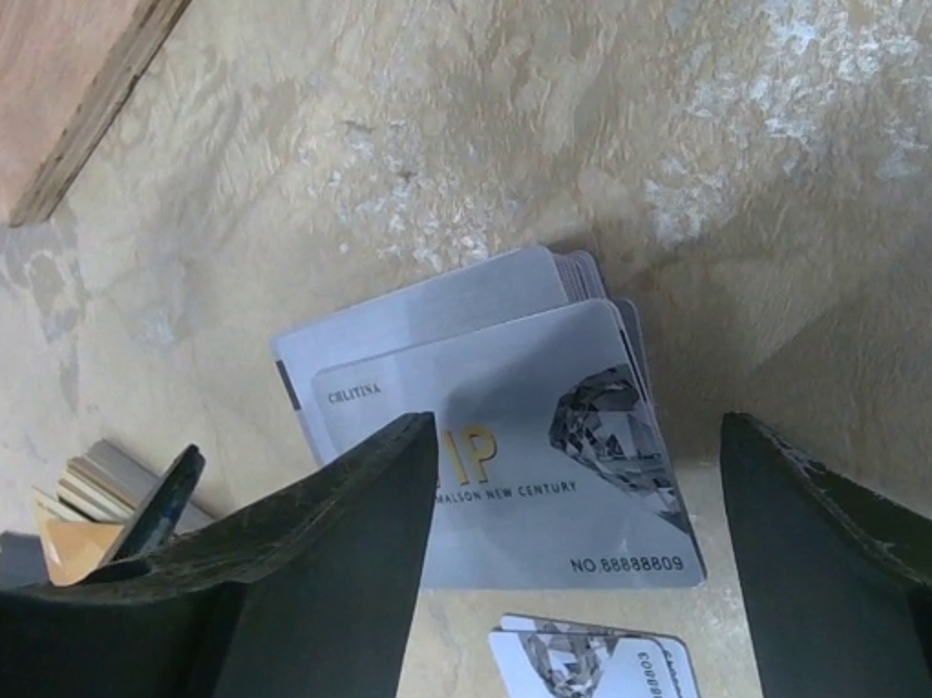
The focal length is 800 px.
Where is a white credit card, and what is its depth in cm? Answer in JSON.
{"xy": [558, 512], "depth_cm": 15.0}
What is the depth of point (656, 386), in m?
0.16
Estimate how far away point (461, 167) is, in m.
0.17
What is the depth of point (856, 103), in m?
0.12
